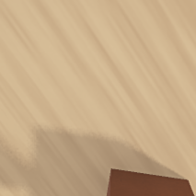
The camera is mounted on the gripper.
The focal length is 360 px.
depth to point (17, 102) (centimeters):
11.7
point (10, 90) camera range (centimeters):
11.6
point (81, 98) observed depth (centimeters):
11.6
distance from point (16, 190) to point (10, 90) (centimeters):
3.6
